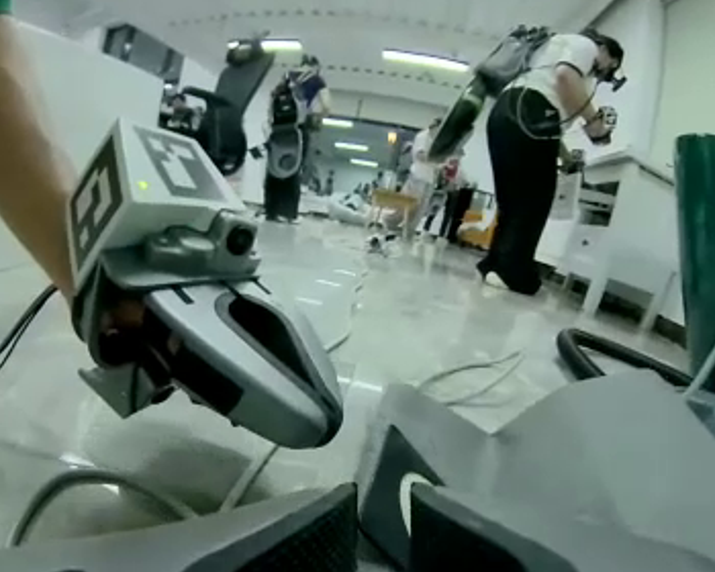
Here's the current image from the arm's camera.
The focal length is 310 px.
What is the distance between the camera and the spot at (374, 301)? Tell me briefly. -> Roughly 68.6cm.
So how far away from us is the spot at (585, 221) in this picture? Tell me briefly. -> Around 139.3cm.
What's the range from the camera to the spot at (511, 307)? Tell me briefly. -> Approximately 93.0cm.
For this image, determine the depth of the spot at (646, 317). Tell me briefly. -> About 119.5cm.
how far away is the spot at (374, 301) from the spot at (295, 92)
Tell me briefly. -> Approximately 251.9cm.
Please tell me the depth of the spot at (632, 211) as seen from the camera. Tell me briefly. -> 112.1cm.
